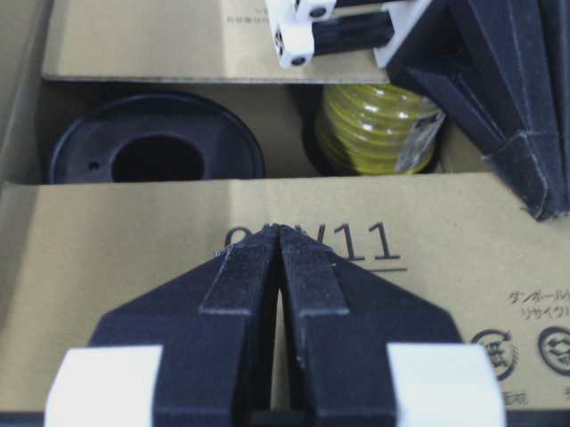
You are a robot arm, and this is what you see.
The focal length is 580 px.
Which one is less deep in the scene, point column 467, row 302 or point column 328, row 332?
Point column 328, row 332.
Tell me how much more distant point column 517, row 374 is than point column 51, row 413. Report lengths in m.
0.077 m.
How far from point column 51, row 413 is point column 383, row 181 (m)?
0.130 m.
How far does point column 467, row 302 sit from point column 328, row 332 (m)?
0.087 m.
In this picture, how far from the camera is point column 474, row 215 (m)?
0.179 m.
